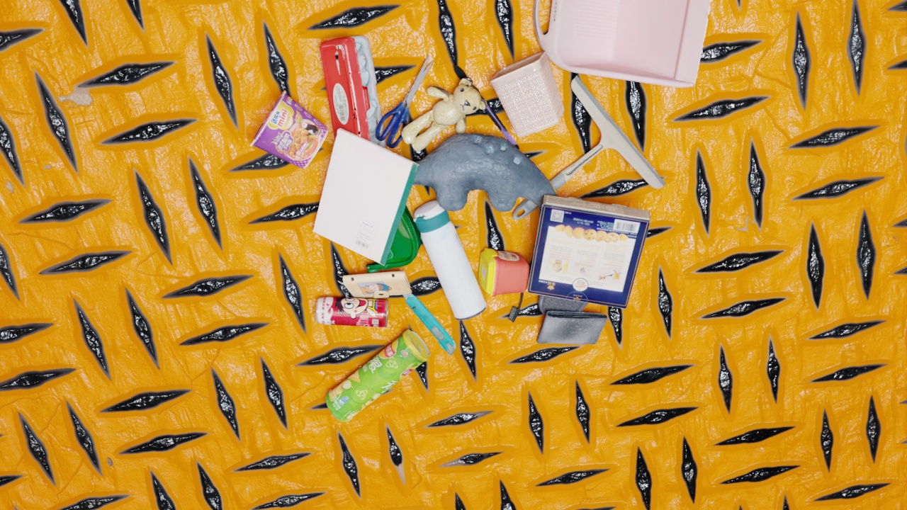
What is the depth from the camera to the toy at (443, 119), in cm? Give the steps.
Edge pixels: (400, 135), (483, 99)
Actual size across the line of sight ≈ 15.7 cm
Size in the image = sqrt((483 - 400)^2 + (135 - 99)^2) = 90 px
Focal length ≈ 650 px
Distance = focal length * actual size / size in the image = 650 * 15.7 / 90 = 113.4 cm
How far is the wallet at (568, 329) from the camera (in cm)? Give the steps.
Edge pixels: (541, 326), (603, 328)
Actual size across the line of sight ≈ 11.9 cm
Size in the image = sqrt((603 - 541)^2 + (328 - 326)^2) = 62 px
Distance = focal length * actual size / size in the image = 650 * 11.9 / 62 = 124.8 cm
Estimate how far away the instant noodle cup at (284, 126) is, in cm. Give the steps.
Edge pixels: (285, 92), (252, 145)
Actual size across the line of sight ≈ 10.7 cm
Size in the image = sqrt((285 - 252)^2 + (145 - 92)^2) = 62 px
Distance = focal length * actual size / size in the image = 650 * 10.7 / 62 = 112.2 cm
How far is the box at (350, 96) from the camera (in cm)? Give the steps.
Edge pixels: (359, 35), (377, 144)
Actual size across the line of sight ≈ 19.0 cm
Size in the image = sqrt((377 - 359)^2 + (144 - 35)^2) = 110 px
Distance = focal length * actual size / size in the image = 650 * 19.0 / 110 = 112.3 cm
